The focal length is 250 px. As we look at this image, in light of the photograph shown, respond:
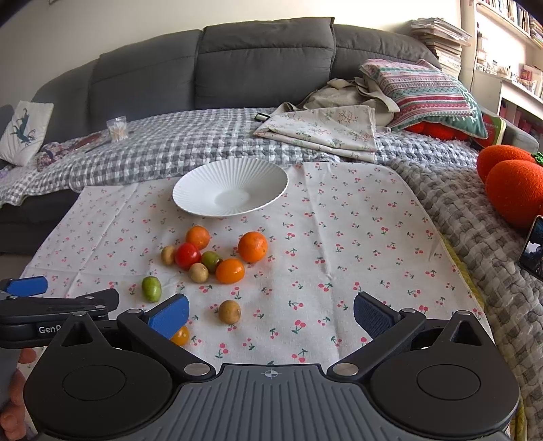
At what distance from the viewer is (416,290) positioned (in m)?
0.29

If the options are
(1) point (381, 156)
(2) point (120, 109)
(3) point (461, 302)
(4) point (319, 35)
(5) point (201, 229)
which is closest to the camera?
(3) point (461, 302)

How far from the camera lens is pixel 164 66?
87.4 centimetres

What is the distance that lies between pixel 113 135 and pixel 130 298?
2.131 ft

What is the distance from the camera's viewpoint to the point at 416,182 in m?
0.44

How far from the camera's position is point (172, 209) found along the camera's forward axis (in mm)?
468

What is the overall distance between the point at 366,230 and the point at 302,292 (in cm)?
16.3

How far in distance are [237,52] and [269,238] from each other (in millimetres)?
913

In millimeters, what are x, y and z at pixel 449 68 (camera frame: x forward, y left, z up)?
(825, -882, 831)

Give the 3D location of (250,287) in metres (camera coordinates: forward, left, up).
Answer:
(0.321, 0.029, -0.068)

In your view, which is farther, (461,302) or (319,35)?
(319,35)

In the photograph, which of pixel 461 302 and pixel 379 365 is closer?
pixel 379 365

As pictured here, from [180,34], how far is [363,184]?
1.12 m

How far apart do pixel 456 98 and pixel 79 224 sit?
106.7 cm

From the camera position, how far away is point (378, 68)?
0.65 metres

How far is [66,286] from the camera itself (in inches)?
12.48

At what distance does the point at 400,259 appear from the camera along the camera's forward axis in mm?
335

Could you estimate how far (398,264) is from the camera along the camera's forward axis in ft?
1.08

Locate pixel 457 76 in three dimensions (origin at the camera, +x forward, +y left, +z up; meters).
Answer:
(0.848, -0.954, 0.814)

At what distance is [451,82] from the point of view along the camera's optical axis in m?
0.55

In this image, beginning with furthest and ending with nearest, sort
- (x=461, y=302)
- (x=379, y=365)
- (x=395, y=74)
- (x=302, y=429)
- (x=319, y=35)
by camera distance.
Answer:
1. (x=319, y=35)
2. (x=395, y=74)
3. (x=461, y=302)
4. (x=379, y=365)
5. (x=302, y=429)

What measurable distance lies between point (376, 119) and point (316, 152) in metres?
0.25
